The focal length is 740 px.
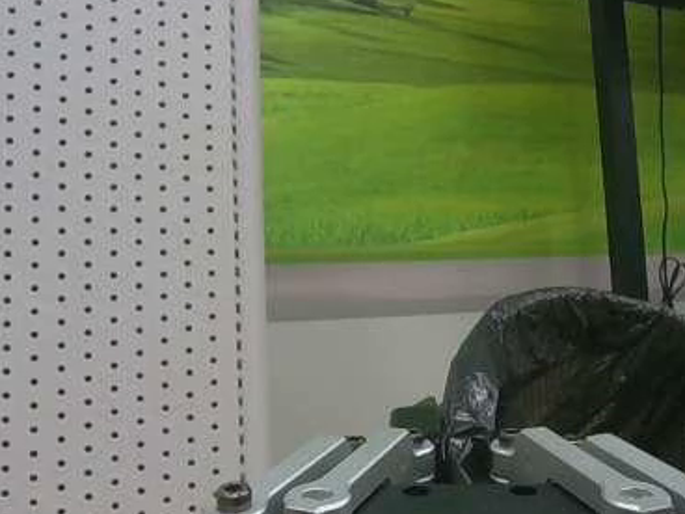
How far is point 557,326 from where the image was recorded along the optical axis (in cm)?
26.7

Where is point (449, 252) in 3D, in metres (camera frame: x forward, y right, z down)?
(1.168, 0.173, -0.007)

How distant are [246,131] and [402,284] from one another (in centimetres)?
60.1

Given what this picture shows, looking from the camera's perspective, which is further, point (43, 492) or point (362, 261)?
point (362, 261)

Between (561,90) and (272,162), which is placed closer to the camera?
(272,162)

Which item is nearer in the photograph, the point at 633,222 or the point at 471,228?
the point at 633,222

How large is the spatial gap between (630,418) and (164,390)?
35.5 centimetres

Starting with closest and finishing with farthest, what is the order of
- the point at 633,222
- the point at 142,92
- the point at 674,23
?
the point at 142,92 → the point at 633,222 → the point at 674,23

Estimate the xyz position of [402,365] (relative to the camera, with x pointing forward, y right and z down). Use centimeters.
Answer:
(112.9, 9.5, 16.9)

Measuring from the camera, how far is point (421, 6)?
3.961 ft

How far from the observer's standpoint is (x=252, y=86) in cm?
59.4

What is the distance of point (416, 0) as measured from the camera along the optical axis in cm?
120.6

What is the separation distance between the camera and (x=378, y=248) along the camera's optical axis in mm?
1141

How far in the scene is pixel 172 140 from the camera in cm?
56.3

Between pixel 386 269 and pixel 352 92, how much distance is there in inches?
11.22

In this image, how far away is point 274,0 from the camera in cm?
113.8

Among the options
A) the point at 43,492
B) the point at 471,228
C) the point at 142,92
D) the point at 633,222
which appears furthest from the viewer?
the point at 471,228

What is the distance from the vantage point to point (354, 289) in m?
1.126

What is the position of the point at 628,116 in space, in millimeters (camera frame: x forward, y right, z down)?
(1110, 449, -220)

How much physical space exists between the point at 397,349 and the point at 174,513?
2.082 feet

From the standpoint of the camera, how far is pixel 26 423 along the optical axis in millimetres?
517

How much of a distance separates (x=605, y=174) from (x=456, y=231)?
252mm

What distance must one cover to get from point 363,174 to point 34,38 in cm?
65.4
